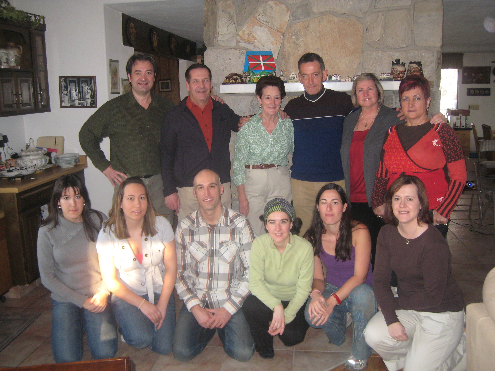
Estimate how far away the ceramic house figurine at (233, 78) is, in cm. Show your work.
Edge pixels: (223, 81), (244, 81)
Physical size ≈ 16.4 cm
Size in the image = 244 − 223 = 21 px
Focal length ≈ 380 px
Depth = focal length × physical size ÷ size in the image = 380 × 16.4 ÷ 21 = 296.8 cm
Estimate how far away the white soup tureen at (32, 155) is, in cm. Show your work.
Edge pixels: (33, 140), (17, 163)
Physical size ≈ 23.2 cm
Size in the image = √((33 − 17)² + (163 − 140)²) = 28 px
Depth = focal length × physical size ÷ size in the image = 380 × 23.2 ÷ 28 = 314.9 cm
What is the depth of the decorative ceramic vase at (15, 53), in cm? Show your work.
Edge pixels: (12, 41), (12, 68)
Physical size ≈ 21.8 cm
Size in the image = 68 − 41 = 27 px
Depth = focal length × physical size ÷ size in the image = 380 × 21.8 ÷ 27 = 306.8 cm
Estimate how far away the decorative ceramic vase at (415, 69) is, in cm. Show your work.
Edge pixels: (406, 73), (423, 73)
Physical size ≈ 12.3 cm
Size in the image = 423 − 406 = 17 px
Depth = focal length × physical size ÷ size in the image = 380 × 12.3 ÷ 17 = 274.9 cm
